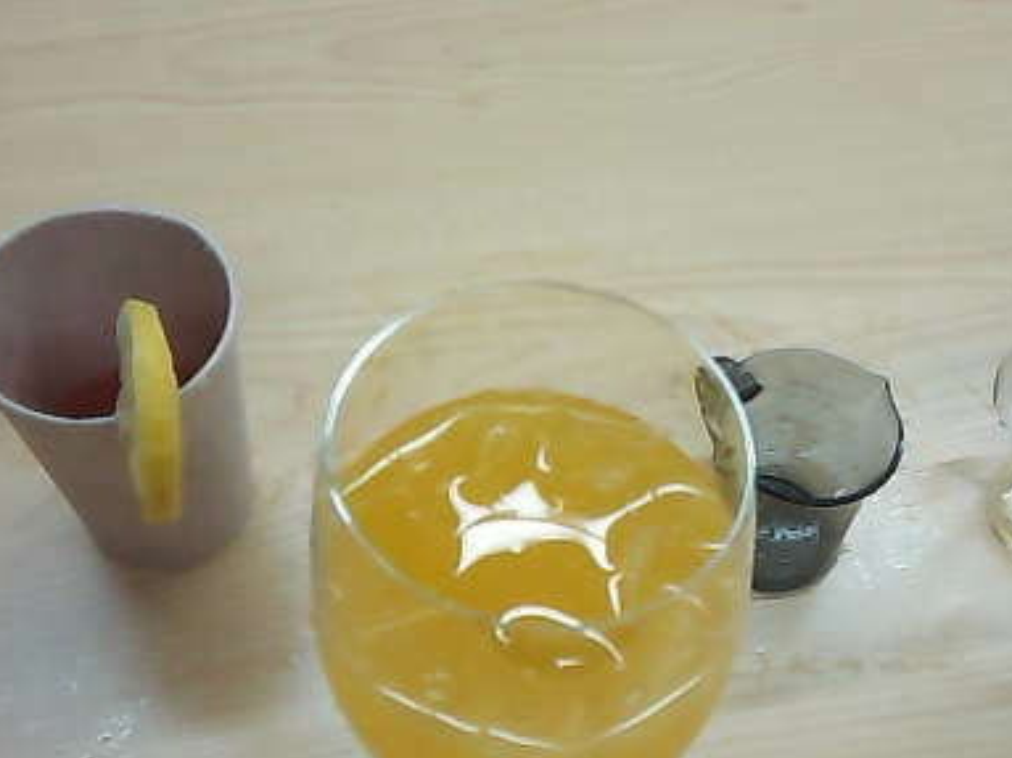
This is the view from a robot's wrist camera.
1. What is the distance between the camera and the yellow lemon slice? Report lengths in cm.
27.1
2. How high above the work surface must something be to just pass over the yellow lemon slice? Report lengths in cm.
11.9
